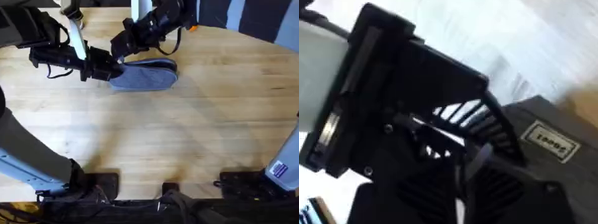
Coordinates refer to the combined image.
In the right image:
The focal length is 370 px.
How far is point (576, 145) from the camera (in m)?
0.24
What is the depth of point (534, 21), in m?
0.32
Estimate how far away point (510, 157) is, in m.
0.23
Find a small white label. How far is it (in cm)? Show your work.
Location: (547, 142)
Edges: (526, 128), (573, 154)
Span in the image = sqrt((573 - 526)**2 + (154 - 128)**2) = 54 px
Real span ~ 3.5 cm
Depth = focal length * real span / span in the image = 370 * 3.5 / 54 = 24.0 cm
